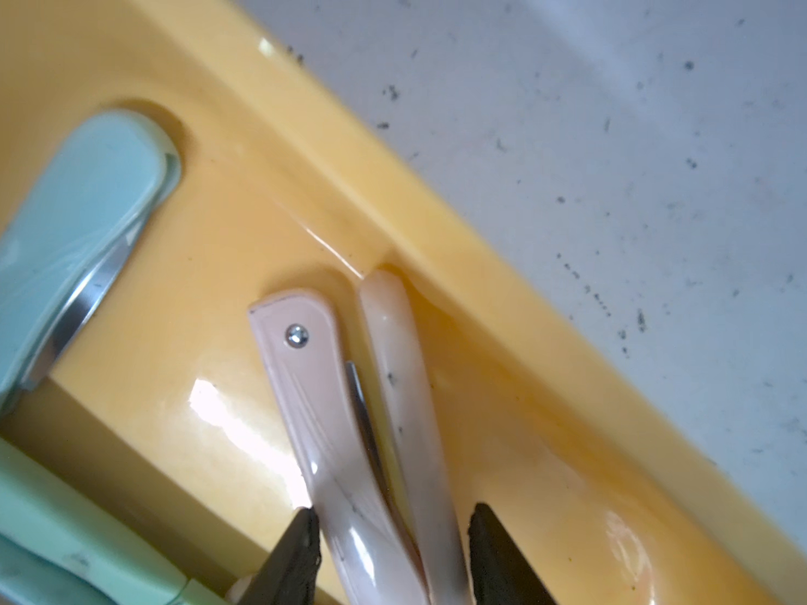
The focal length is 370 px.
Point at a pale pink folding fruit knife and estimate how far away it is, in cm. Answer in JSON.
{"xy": [323, 407], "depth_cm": 9.2}
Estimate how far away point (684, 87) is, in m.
0.09
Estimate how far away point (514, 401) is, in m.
0.10
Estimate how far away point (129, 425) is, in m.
0.11
